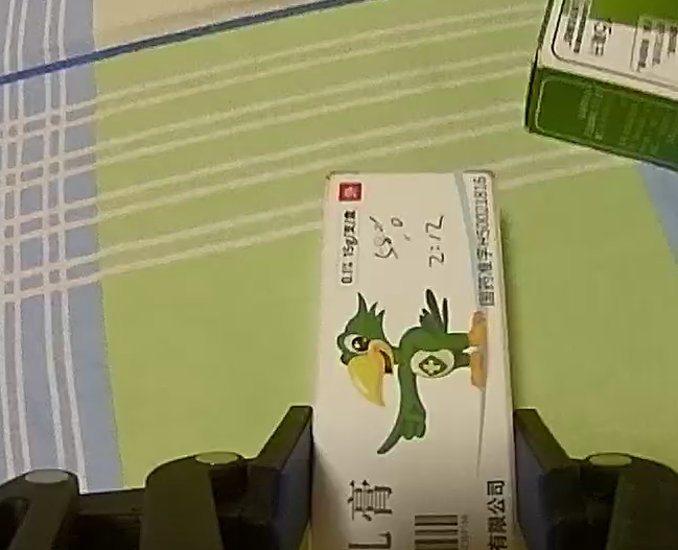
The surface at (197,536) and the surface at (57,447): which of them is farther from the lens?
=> the surface at (57,447)
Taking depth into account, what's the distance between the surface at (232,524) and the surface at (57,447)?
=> around 3.9 inches
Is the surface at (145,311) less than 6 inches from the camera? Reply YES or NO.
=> NO
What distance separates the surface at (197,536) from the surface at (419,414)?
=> around 2.9 inches
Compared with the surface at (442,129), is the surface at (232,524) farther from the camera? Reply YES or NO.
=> NO
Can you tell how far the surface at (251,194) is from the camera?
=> around 8.2 inches
